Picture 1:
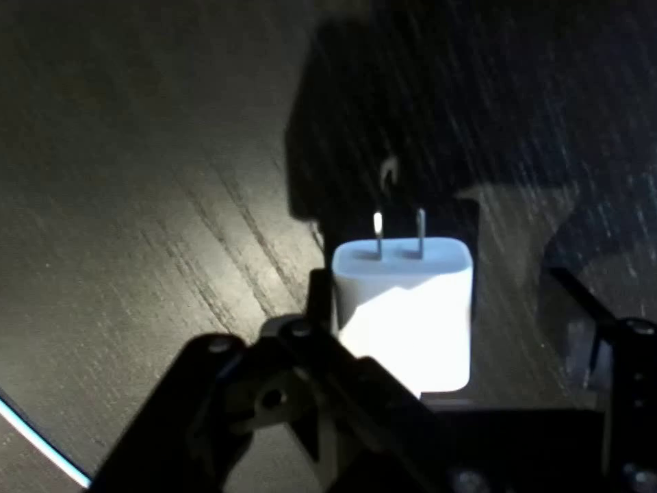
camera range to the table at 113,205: 0.181m
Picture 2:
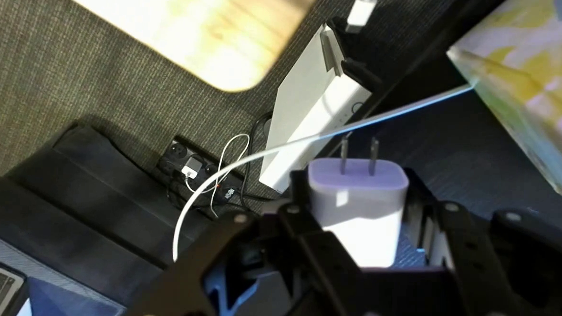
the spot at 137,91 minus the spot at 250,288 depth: 0.853m
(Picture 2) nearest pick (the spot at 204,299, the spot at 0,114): the spot at 204,299
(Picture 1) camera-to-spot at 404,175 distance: 0.167m
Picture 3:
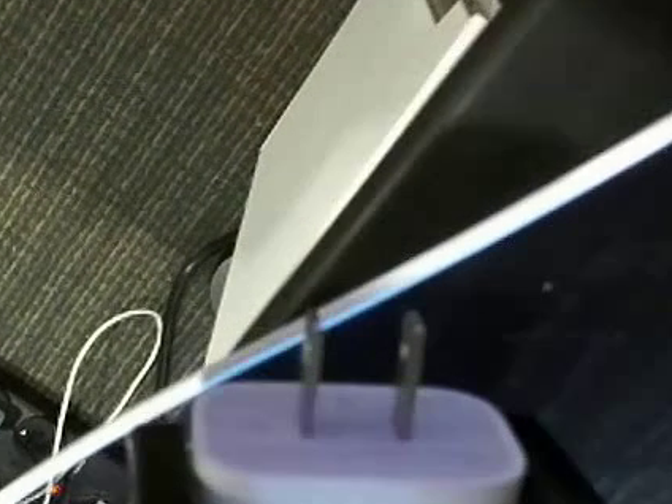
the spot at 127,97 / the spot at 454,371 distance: 0.771m
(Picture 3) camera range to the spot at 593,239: 0.175m
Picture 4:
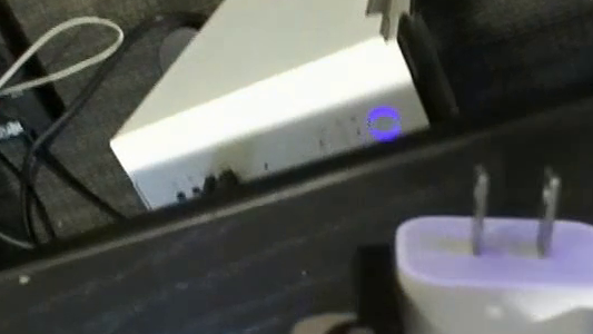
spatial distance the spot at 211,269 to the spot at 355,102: 0.273m
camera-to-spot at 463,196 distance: 0.232m
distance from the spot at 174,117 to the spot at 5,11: 0.574m
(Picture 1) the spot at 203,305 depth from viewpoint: 0.194m
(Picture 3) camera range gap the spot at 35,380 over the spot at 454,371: 0.817m
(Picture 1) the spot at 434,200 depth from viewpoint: 0.169m
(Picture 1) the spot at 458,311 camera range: 0.155m
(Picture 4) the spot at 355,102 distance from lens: 0.512m
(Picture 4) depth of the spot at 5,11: 1.030m
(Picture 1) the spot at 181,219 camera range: 0.181m
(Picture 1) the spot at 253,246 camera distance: 0.182m
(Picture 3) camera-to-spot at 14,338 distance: 0.986m
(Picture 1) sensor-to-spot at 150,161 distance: 0.173m
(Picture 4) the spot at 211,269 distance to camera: 0.257m
